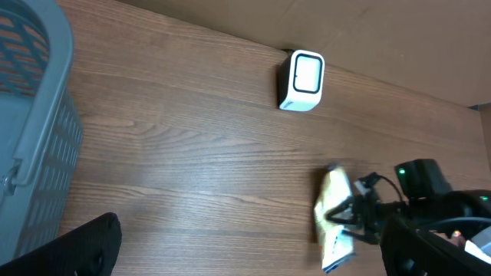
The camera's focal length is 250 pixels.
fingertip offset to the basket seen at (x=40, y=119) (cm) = 16 left, 0 up, 11 forward
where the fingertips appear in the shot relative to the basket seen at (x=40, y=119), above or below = below
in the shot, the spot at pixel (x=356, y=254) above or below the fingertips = below
